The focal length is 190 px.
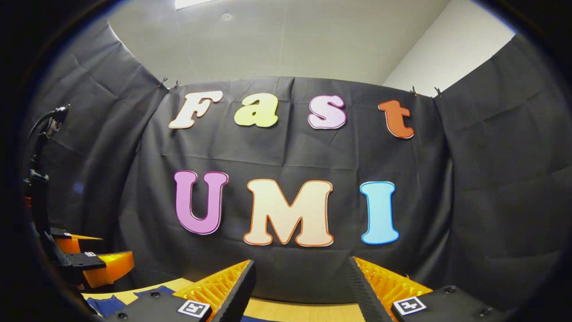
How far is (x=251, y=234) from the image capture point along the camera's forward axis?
59.1 centimetres

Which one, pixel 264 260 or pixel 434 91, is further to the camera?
pixel 434 91

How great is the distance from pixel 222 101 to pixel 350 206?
74.7 centimetres

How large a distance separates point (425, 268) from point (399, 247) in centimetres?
27.4

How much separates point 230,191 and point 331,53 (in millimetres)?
1598

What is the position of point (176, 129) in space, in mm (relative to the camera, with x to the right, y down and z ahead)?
(-491, -168, 726)

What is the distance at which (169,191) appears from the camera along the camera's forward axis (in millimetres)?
631

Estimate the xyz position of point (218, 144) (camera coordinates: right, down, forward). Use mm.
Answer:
(-267, -78, 700)

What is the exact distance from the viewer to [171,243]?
577 mm

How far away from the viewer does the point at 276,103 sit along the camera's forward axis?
755 mm

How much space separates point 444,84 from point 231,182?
4.208 ft

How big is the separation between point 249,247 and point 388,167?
62.2 centimetres

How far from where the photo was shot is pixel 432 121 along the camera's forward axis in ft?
2.280

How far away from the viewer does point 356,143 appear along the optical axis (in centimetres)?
67.2

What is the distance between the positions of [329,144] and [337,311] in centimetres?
76.7

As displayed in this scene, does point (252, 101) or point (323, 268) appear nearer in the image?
point (323, 268)

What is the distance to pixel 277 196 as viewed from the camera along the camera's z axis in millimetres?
624

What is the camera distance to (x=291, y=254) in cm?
57.4

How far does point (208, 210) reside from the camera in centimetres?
61.3

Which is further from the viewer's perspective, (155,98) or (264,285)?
(155,98)

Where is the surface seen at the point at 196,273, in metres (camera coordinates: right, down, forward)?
(-0.384, 0.502, 0.560)
